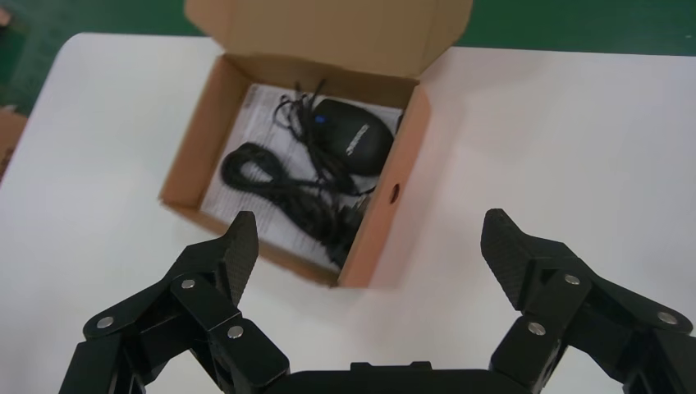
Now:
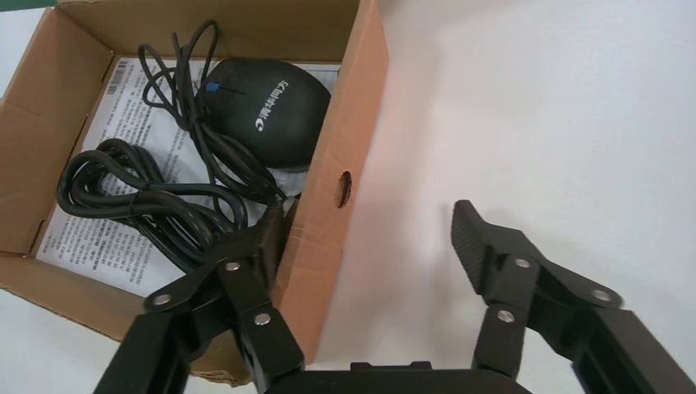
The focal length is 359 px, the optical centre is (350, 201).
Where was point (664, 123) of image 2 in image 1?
[591, 169]
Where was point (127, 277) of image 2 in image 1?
[258, 228]
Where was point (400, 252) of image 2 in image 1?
[425, 230]
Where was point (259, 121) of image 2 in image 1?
[349, 148]
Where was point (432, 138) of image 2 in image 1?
[452, 163]
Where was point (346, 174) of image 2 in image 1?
[397, 185]
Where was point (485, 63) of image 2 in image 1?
[491, 118]
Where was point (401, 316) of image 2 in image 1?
[423, 266]
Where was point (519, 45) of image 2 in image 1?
[514, 108]
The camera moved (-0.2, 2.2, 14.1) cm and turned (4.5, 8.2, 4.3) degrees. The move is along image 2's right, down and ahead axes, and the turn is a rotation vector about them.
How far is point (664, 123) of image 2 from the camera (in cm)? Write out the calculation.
Match in image 1: (591, 169)
Lens distortion: small
Corrected for the turn = (591, 169) rotated by (-4.5, -8.2, -4.3) degrees = (520, 184)
Shift in x = 520 - 664 = -144 px
Pixels from centre = 520 - 350 = 170 px
Depth = (focal length * move right - pixels from centre * move ahead) / shift = (359 * (-0.2) - 170 * 14.1) / (-144) = (-71.8 - 2397) / (-144) = -2468.8 / (-144) = 17.1 cm
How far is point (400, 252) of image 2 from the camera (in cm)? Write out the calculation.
Match in image 1: (425, 230)
Lens distortion: small
Corrected for the turn = (425, 230) rotated by (-4.5, -8.2, -4.3) degrees = (376, 254)
Shift in x = 376 - 400 = -24 px
Pixels from centre = 376 - 350 = 26 px
Depth = (focal length * move right - pixels from centre * move ahead) / shift = (359 * (-0.2) - 26 * 14.1) / (-24) = (-71.8 - 366.6) / (-24) = -438.4 / (-24) = 18.3 cm
